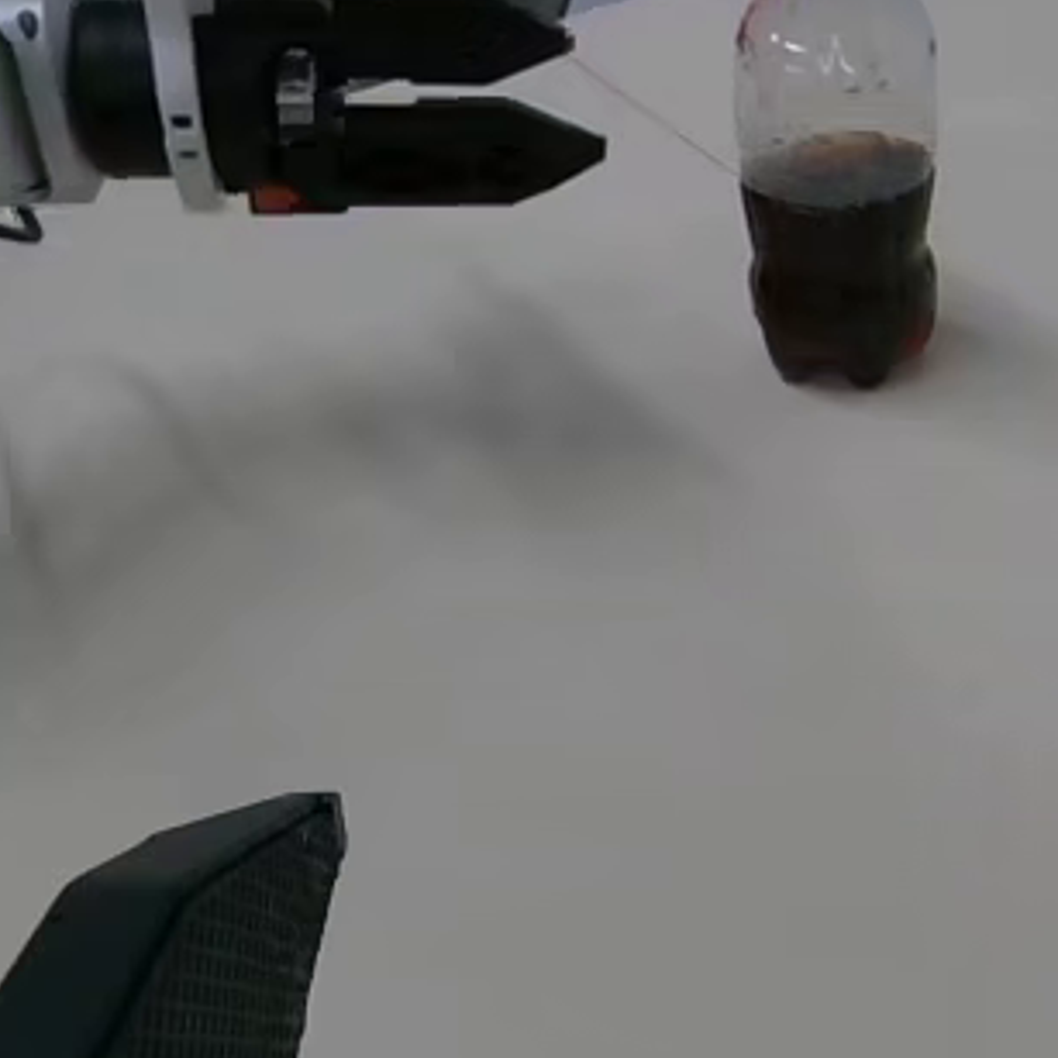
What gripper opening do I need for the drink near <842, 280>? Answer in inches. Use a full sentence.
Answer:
The width of the drink near <842, 280> is 2 inches.
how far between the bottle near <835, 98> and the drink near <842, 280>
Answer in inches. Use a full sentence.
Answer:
The segment joining the bottle near <835, 98> and the drink near <842, 280> has a length of 2 inches.
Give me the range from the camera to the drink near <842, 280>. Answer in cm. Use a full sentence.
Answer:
The range from the camera to the drink near <842, 280> is 40 centimeters.
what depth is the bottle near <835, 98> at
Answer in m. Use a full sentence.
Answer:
In this image, the depth of the bottle near <835, 98> is roughly 0.37 meters.
